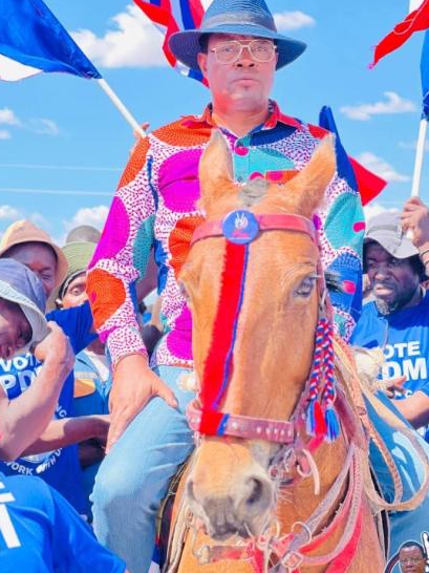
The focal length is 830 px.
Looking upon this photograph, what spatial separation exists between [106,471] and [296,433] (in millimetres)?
1272

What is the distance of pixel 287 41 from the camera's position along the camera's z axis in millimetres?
4535

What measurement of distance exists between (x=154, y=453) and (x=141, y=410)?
9.1 inches

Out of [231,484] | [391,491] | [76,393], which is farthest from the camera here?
[76,393]

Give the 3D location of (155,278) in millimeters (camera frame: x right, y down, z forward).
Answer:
(-407, -54, 5797)

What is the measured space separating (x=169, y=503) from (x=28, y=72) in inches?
173

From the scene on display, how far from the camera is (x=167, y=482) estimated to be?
3.77 meters

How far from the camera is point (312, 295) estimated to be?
275 centimetres

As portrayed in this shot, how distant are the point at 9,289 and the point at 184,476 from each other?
5.50ft

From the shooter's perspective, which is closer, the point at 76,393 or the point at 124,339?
the point at 124,339

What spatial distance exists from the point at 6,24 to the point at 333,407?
16.8ft

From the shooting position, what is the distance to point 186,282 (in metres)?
2.78

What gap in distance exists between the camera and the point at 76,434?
200 inches

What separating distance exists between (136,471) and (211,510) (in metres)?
1.32

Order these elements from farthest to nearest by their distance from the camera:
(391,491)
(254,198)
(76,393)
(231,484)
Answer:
(76,393)
(391,491)
(254,198)
(231,484)

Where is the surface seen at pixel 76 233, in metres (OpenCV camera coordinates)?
(-1.59, -0.61, 9.60)

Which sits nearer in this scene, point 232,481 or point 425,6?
point 232,481

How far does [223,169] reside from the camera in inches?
124

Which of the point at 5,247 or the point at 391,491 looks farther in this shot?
the point at 5,247

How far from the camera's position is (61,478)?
5336 millimetres

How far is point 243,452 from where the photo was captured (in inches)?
95.9

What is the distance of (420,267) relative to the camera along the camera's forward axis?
7.08 metres

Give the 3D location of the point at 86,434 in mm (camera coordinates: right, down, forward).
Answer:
(-782, 908, 5106)
